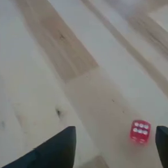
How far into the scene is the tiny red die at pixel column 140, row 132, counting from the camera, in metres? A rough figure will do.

about 0.14 meters

